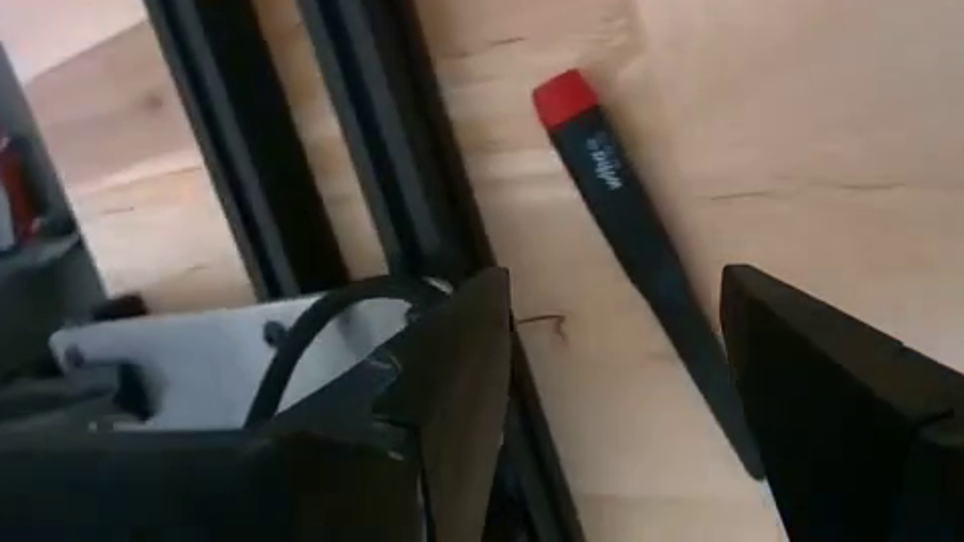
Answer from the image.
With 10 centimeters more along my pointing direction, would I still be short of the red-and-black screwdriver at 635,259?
No.
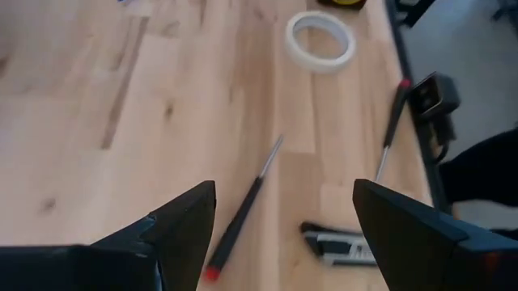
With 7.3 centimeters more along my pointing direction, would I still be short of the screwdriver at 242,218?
Yes.
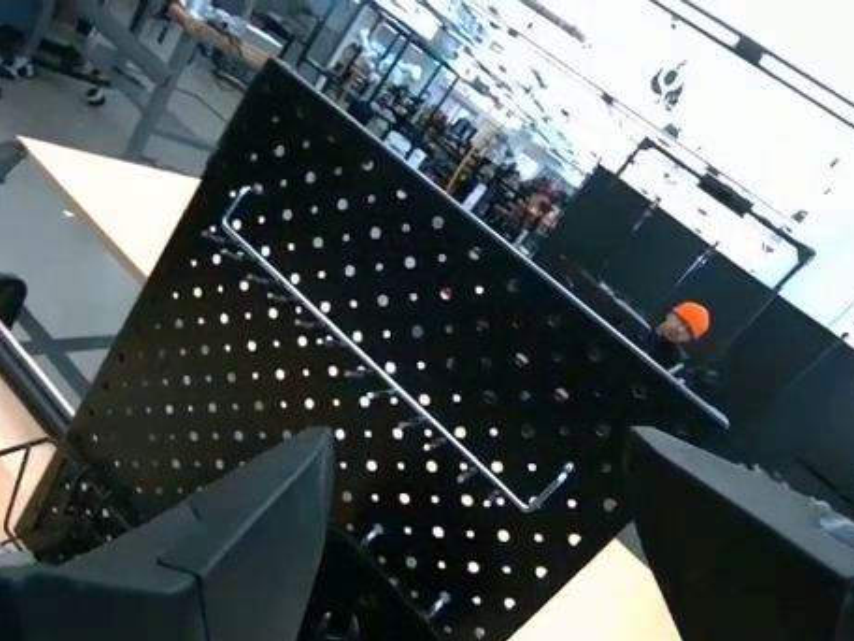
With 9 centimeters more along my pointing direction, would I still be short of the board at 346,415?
Yes.
